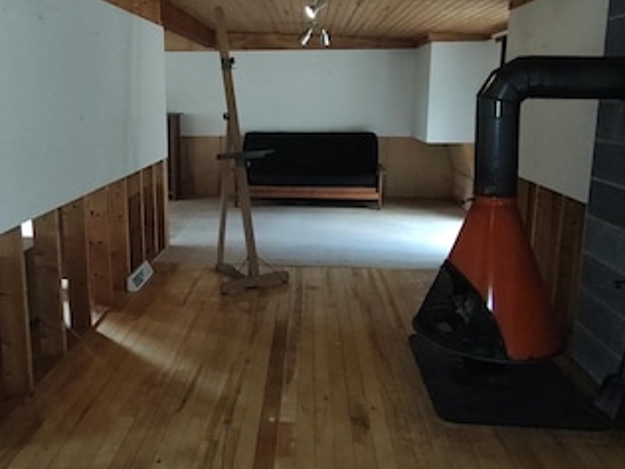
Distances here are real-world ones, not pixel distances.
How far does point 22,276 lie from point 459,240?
79.2 inches

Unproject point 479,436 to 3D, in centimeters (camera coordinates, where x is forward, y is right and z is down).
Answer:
(265, 69, 85)

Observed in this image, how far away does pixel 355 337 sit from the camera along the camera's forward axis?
3624mm

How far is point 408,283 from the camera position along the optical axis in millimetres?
4665

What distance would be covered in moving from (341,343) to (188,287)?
4.66 feet

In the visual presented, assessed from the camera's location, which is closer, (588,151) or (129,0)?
(588,151)

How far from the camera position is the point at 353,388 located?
301cm

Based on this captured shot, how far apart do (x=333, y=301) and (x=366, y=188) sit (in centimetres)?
369

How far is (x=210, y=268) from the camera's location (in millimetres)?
4919

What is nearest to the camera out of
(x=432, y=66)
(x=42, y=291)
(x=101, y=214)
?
(x=42, y=291)

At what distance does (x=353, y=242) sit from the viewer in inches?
234

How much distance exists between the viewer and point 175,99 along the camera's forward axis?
27.7 feet

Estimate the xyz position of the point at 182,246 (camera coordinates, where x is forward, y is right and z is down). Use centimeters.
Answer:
(561, -126, 11)

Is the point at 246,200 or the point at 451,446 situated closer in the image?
the point at 451,446

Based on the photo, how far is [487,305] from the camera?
279 centimetres

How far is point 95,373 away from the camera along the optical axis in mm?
3042

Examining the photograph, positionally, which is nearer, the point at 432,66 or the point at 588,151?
the point at 588,151

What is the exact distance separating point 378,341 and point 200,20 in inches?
157

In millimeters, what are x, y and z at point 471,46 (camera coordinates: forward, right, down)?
(7105, 1818, -2202)

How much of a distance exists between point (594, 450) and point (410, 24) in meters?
5.00

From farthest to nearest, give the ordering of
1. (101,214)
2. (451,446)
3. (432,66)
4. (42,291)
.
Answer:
(432,66), (101,214), (42,291), (451,446)

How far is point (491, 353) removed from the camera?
280 cm

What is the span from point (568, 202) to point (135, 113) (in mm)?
2720
